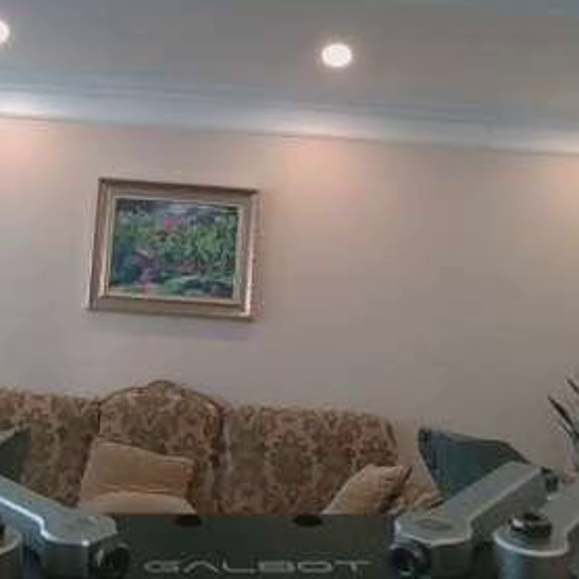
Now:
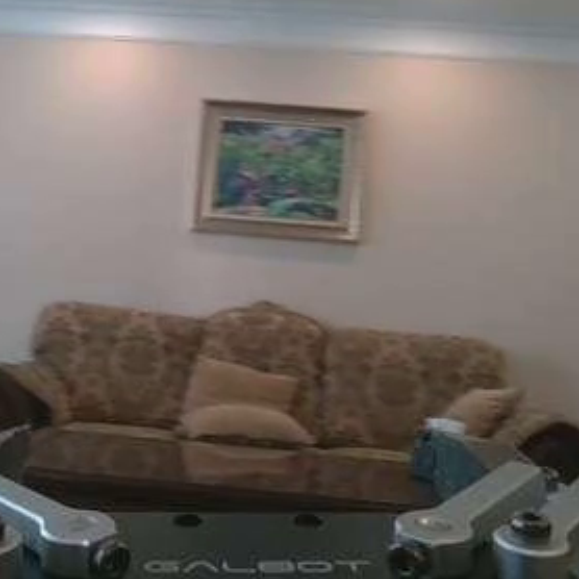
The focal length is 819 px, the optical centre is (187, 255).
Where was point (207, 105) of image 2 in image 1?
[102, 183]
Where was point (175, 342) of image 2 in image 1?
[71, 425]
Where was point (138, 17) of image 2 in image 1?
[33, 95]
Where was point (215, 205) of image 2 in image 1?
[111, 283]
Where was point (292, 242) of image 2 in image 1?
[188, 320]
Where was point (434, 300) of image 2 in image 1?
[327, 376]
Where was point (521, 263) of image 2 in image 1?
[409, 337]
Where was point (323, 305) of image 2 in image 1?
[220, 382]
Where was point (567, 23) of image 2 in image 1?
[444, 108]
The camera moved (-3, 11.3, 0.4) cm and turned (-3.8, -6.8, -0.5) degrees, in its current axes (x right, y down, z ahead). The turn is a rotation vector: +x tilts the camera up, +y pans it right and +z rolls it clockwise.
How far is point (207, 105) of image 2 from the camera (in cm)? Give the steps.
Same point in image 1: (102, 183)
Lens distortion: small
Corrected for the turn = (102, 183) rotated by (3.8, 6.8, 0.5) degrees = (200, 128)
Shift in y = 128 - 105 = 23 px
Pixels from centre = 128 - 255 = -127 px
Depth = (focal length * move down - pixels from centre * move ahead) / shift = (819 * 11.3 - (-127) * 0.4) / 23 = (9254.7 - (-50.8)) / 23 = 9305.5 / 23 = 404.6 cm
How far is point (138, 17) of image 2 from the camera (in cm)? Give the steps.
Same point in image 1: (33, 95)
Lens distortion: small
Corrected for the turn = (33, 95) rotated by (3.8, 6.8, 0.5) degrees = (132, 40)
Shift in y = 40 - 17 = 23 px
Pixels from centre = 40 - 255 = -215 px
Depth = (focal length * move down - pixels from centre * move ahead) / shift = (819 * 11.3 - (-215) * 0.4) / 23 = (9254.7 - (-86)) / 23 = 9340.7 / 23 = 406.1 cm
